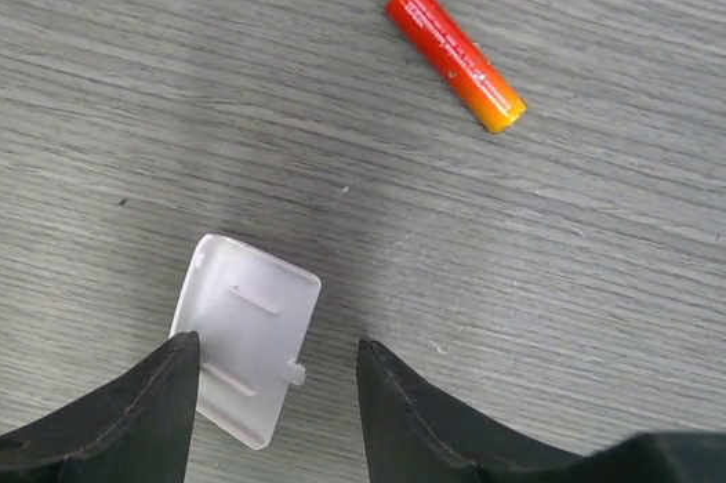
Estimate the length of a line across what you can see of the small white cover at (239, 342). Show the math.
Real size ≈ 4.9 cm
Opposite edges: (212, 419), (270, 255)
Apparent size = √((270 − 212)² + (419 − 255)²) = 174 px
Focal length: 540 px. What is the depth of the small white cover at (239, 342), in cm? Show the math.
Distance = focal length × real size ÷ apparent size = 540 × 4.9 ÷ 174 = 15.2 cm
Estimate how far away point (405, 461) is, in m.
0.088
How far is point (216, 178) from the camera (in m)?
0.143
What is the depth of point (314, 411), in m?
0.157
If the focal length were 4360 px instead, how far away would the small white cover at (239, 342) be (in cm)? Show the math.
Distance = focal length × real size ÷ apparent size = 4360 × 4.9 ÷ 174 = 122.8 cm
